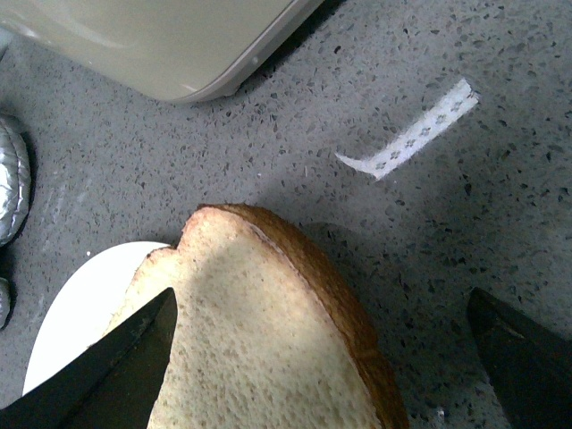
Question: What's the move from fingertips to the bread at (274, 349), per gripper axis in centimetres? Roughly is fine. Write numbers in words.
Answer: Left: one centimetre; down: one centimetre; back: one centimetre.

